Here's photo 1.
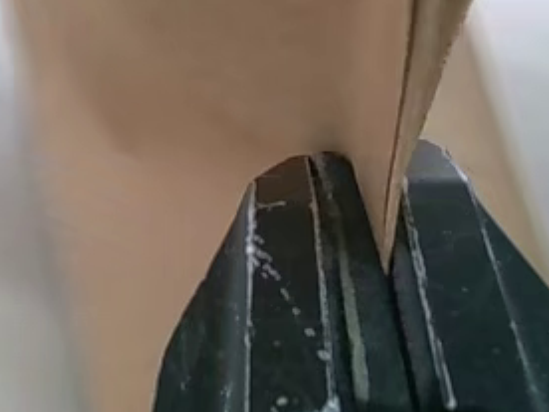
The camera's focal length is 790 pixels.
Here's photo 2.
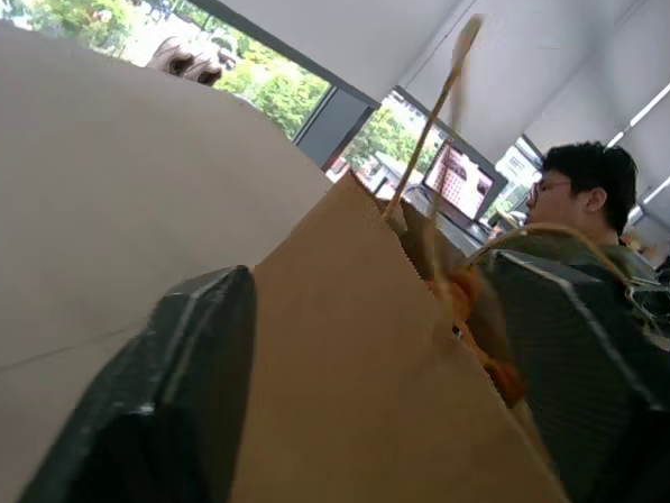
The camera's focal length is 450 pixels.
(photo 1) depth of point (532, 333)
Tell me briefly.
In camera coordinates, point (532, 333) has a depth of 0.063 meters.
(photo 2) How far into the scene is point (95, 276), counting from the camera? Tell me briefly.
The photo places point (95, 276) at a depth of 0.273 meters.
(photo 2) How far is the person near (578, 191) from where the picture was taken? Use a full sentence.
Along the camera's viewing axis, the person near (578, 191) is 0.990 meters out.
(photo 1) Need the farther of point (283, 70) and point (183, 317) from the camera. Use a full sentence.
Of the pair point (283, 70) and point (183, 317), the one farther out is point (283, 70).
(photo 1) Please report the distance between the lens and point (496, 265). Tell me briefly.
Point (496, 265) lies at roughly 0.068 meters from the camera.
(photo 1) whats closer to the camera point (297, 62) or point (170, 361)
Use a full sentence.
Weighing point (297, 62) against point (170, 361) for camera distance, the nearer is point (170, 361).
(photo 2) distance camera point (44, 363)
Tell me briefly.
The camera depth at point (44, 363) is 0.210 meters.
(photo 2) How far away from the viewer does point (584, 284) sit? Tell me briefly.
The photo places point (584, 284) at a depth of 0.076 meters.
